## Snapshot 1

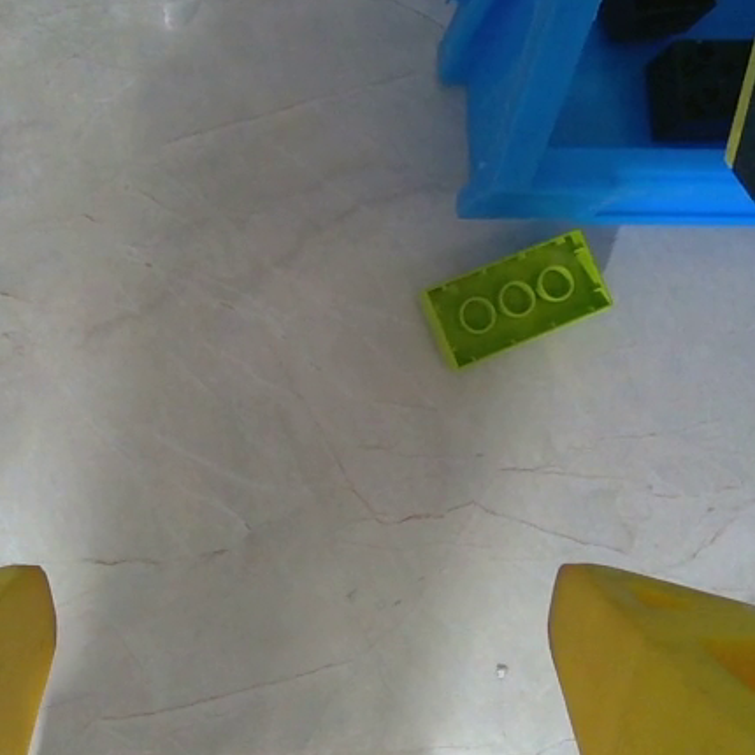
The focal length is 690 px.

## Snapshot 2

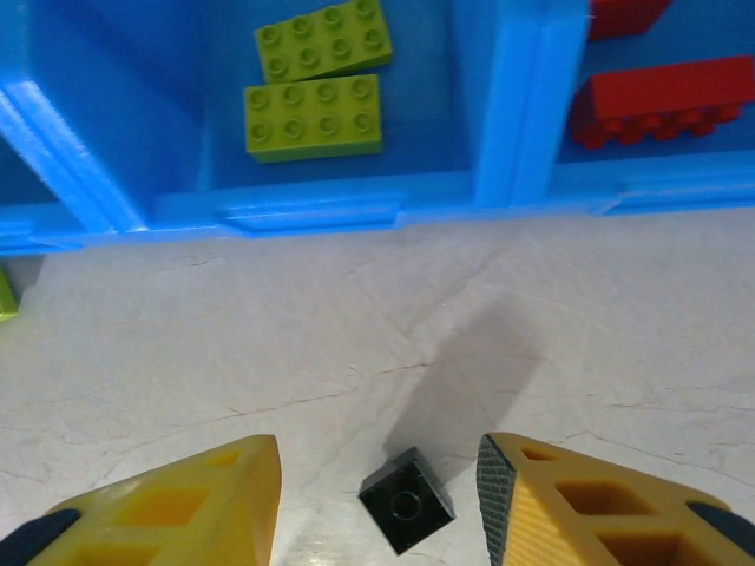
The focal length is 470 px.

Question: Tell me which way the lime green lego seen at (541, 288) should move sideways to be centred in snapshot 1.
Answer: left

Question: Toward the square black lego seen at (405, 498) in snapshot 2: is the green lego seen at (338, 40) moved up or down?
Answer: down

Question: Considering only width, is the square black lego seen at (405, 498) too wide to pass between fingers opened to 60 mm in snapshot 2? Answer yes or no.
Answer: no

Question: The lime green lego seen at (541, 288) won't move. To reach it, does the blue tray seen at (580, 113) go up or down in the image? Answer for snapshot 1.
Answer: down

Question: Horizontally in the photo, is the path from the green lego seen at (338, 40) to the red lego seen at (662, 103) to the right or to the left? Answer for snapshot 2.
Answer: right

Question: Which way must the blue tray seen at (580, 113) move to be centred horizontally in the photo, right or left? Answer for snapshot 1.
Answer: left

